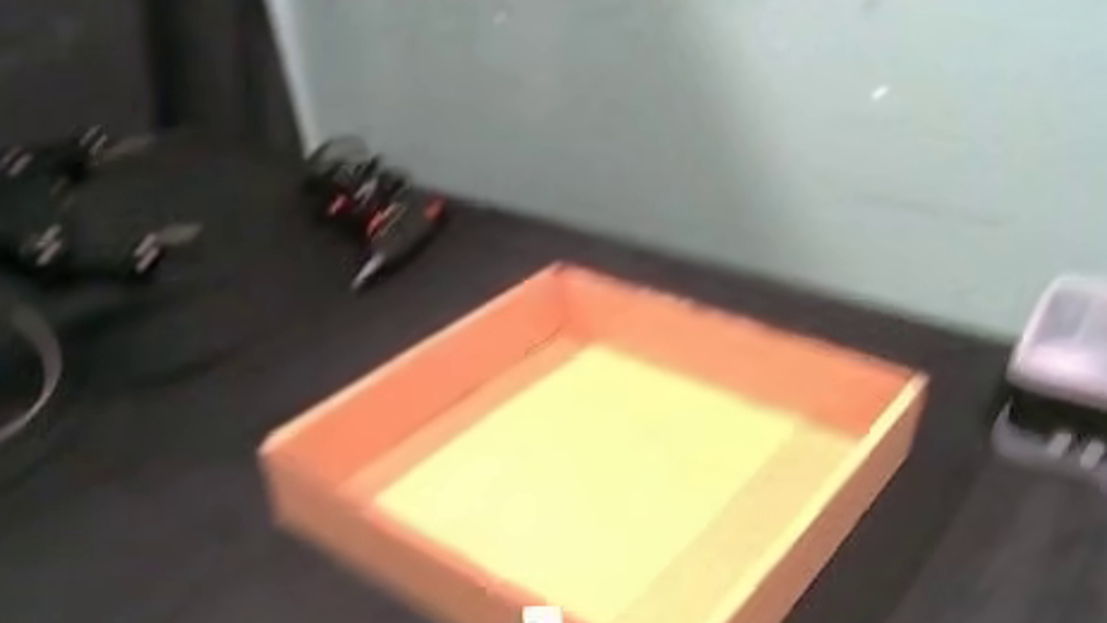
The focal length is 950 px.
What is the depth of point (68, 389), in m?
0.517
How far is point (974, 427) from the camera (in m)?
0.435
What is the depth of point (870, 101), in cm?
76.2
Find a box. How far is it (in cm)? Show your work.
Pixel: (626, 456)
Endpoints: (381, 366), (822, 566)
Size in pixels = sqrt((822 - 381)^2 + (566 - 366)^2) = 484 px
True size ≈ 20.7 cm
Distance from the camera = focal length * true size / size in pixels = 950 * 20.7 / 484 = 40.6 cm
